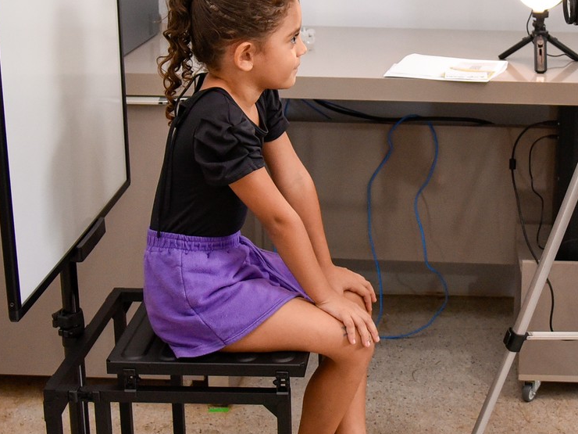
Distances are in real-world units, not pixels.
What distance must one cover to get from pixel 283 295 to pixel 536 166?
1183 millimetres

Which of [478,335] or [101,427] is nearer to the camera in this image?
[101,427]

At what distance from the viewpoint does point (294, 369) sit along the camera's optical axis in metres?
1.72

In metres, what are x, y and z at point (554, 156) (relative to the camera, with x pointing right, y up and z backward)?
(0.69, 0.15, -2.76)

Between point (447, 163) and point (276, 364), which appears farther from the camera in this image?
point (447, 163)

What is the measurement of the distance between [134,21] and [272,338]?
3.56 feet

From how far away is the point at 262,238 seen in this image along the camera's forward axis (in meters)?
2.54

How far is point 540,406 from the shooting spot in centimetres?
247

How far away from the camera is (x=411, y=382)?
2591mm

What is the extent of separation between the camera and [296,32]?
6.02 ft

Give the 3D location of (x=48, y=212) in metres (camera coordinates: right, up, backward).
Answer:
(-0.38, 0.01, -1.82)

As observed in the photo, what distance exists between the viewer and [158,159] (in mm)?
2417

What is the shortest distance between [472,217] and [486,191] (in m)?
0.08

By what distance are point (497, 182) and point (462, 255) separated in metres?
0.23

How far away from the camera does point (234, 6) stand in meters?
1.76

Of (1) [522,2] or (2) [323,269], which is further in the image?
(1) [522,2]

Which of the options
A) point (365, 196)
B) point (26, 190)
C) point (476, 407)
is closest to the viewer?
point (26, 190)

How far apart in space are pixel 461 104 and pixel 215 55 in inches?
47.0

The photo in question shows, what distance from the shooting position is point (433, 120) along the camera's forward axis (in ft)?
9.35

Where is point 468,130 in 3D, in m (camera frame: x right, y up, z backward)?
(0.47, 0.23, -2.81)

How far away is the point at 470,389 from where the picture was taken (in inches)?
100

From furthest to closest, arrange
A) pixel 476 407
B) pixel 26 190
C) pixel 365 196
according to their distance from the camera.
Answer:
pixel 365 196, pixel 476 407, pixel 26 190

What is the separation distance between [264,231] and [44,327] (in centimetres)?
52
